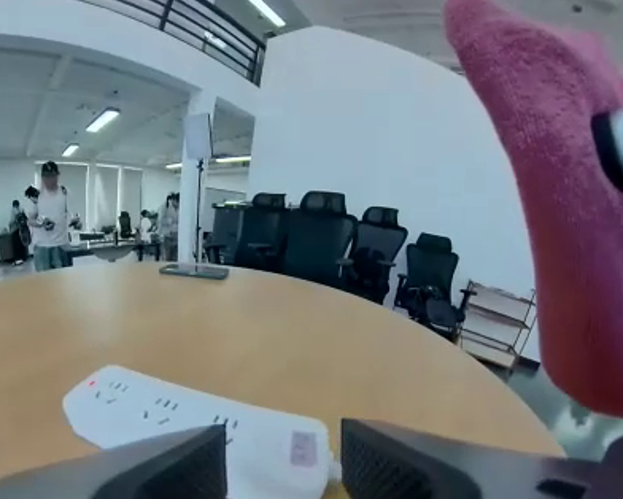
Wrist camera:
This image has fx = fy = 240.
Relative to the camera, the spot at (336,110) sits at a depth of 2.84m.
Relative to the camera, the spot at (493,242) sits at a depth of 2.26m.
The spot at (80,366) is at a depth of 0.16m.
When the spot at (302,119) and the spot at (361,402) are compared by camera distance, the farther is the spot at (302,119).
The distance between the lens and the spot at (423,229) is 2.53m.
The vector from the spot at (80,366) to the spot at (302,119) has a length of 3.35m.
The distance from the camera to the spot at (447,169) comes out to 2.43m.
